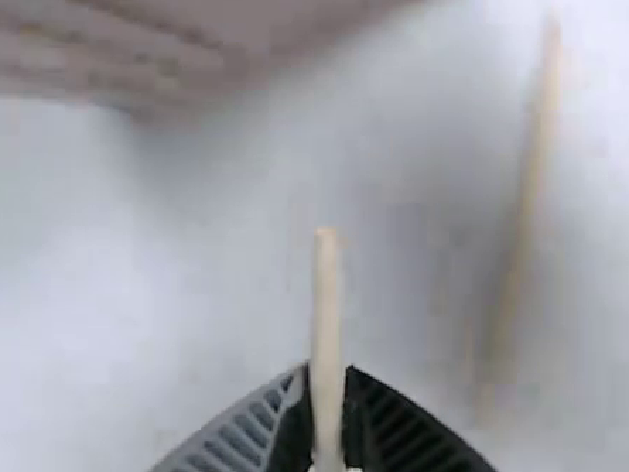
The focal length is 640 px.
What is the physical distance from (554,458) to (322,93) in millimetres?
156

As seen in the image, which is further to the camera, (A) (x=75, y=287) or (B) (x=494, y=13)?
(A) (x=75, y=287)

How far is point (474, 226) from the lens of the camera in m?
0.218

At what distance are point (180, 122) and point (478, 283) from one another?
0.391 ft

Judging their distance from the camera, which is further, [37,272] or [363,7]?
[37,272]

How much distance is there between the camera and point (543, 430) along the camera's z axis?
23.0cm

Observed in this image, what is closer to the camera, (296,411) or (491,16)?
(296,411)

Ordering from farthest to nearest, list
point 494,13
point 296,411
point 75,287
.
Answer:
point 75,287
point 494,13
point 296,411

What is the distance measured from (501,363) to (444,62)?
107 mm

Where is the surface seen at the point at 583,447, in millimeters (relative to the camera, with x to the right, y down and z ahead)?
(98, 77, 228)

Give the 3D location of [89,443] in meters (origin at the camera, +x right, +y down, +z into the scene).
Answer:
(-0.093, 0.086, 0.268)

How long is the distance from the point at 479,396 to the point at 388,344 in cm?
3.9

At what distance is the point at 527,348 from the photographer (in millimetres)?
225

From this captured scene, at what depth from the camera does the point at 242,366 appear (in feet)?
0.811

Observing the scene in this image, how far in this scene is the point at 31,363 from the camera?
0.871ft

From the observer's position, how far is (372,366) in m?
0.237

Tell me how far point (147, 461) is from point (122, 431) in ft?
0.053

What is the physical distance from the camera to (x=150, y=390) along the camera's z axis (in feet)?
0.843

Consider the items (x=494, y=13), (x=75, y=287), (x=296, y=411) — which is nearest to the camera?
(x=296, y=411)

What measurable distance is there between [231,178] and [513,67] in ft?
0.335

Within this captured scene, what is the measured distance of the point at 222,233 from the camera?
23.7 cm

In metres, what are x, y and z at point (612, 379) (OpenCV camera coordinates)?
(0.106, 0.051, 0.221)

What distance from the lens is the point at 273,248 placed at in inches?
9.22
